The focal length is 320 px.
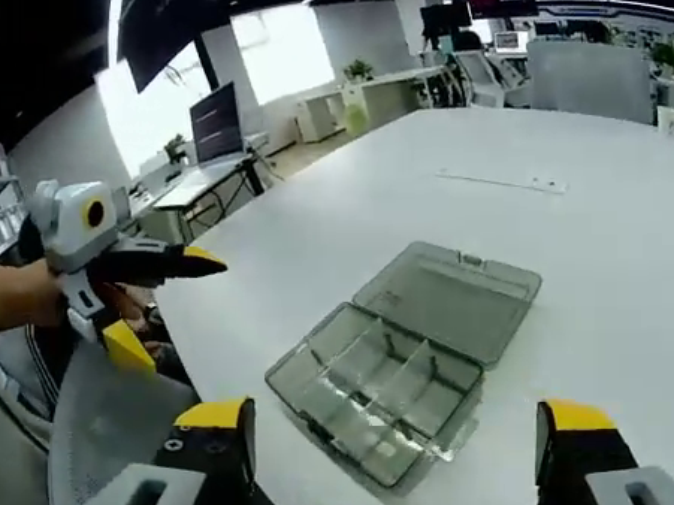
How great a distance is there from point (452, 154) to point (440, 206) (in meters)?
0.27

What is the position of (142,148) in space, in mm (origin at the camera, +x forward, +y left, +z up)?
(3567, 2710, 1413)

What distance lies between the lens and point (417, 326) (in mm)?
281

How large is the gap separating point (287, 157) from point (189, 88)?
187.7cm

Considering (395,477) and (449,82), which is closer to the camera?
(395,477)

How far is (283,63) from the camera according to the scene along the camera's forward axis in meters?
4.48

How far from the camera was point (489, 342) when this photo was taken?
0.23m

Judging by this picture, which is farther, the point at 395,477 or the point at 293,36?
the point at 293,36

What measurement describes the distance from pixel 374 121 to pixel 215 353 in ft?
13.17

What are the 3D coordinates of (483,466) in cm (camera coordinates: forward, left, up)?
(17.7, -10.4, -16.2)

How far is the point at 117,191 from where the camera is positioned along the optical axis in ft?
10.05

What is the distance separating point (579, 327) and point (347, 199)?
1.666ft

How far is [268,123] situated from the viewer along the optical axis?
4.73 m

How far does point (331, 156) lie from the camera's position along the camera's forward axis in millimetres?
1007

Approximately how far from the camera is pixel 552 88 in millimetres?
858

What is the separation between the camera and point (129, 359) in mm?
169

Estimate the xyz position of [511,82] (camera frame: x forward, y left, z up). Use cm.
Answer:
(179.9, -121.9, 126.7)

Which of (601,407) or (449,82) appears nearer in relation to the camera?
(601,407)

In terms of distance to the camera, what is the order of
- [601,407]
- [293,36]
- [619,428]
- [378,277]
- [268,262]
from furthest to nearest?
[293,36] > [268,262] > [378,277] > [601,407] > [619,428]

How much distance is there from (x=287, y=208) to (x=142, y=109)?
4.17 m

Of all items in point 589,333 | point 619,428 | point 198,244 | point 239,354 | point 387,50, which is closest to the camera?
point 619,428

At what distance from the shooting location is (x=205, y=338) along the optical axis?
43.2 centimetres

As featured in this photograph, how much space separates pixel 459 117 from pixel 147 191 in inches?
106.55
